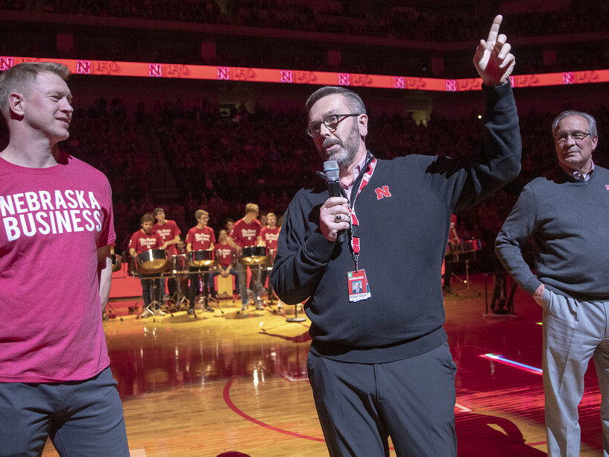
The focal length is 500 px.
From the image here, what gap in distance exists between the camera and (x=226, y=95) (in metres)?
21.4

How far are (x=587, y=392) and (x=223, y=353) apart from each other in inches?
154

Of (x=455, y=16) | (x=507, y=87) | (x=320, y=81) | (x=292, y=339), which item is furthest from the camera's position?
(x=455, y=16)

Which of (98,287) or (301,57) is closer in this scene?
(98,287)

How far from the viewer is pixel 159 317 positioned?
30.7ft

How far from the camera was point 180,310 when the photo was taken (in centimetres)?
1014

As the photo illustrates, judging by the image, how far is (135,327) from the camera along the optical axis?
824 cm

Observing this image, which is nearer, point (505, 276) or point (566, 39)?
point (505, 276)

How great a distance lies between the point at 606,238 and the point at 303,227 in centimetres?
176

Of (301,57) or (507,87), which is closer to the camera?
(507,87)

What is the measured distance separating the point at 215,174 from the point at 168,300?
7169mm

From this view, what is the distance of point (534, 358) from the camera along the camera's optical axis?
5.64 meters

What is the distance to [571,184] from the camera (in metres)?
2.84

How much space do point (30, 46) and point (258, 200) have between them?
10420mm

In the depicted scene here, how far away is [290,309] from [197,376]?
444 centimetres

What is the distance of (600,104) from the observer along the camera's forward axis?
23.9 meters

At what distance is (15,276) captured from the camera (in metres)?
1.67

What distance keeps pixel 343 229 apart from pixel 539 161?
2138 centimetres

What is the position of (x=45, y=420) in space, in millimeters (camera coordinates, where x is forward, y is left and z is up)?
(1700, 898, -665)

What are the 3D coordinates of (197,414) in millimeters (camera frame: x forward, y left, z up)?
(4180, 896, -1555)

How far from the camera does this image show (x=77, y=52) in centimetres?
1758

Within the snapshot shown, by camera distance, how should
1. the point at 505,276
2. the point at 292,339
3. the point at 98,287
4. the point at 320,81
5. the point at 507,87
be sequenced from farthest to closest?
the point at 320,81 > the point at 505,276 > the point at 292,339 > the point at 98,287 > the point at 507,87

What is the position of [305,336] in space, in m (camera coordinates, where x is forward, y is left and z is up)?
(7.15, -0.02, -1.53)
